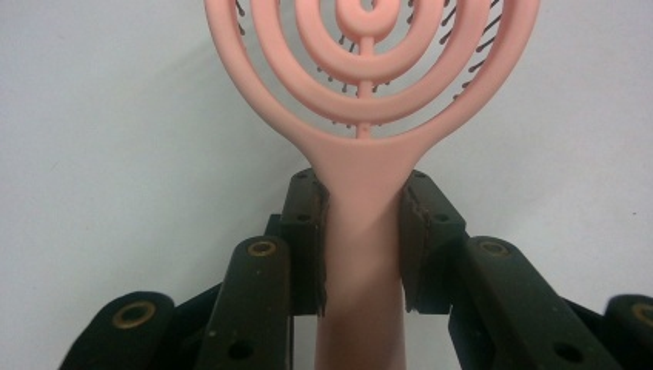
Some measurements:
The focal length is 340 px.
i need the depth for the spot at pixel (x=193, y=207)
0.172m
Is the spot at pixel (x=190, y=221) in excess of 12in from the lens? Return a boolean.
false
